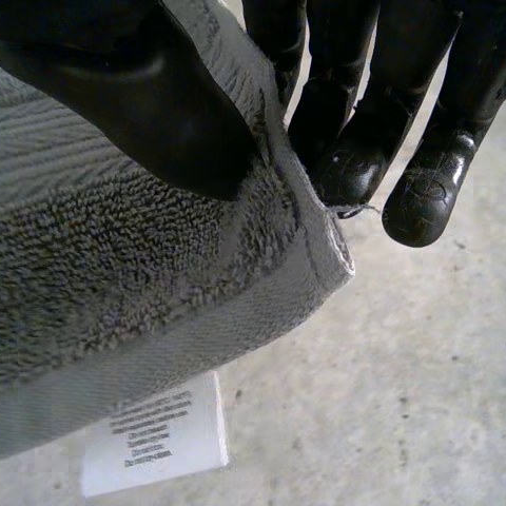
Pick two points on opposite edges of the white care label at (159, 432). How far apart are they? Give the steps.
Real size ≈ 16.5 cm
Endpoints: (84, 450), (223, 417)
Size in the image = √((223 - 84)² + (450 - 417)²) = 143 px
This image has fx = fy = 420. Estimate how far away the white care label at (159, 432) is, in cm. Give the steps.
Depth = focal length × real size / size in the image = 420 × 16.5 / 143 = 48.5 cm
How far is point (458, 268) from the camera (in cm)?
75.6
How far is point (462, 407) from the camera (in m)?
0.669
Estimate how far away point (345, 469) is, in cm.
57.9
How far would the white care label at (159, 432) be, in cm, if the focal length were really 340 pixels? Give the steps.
Depth = focal length × real size / size in the image = 340 × 16.5 / 143 = 39.2 cm
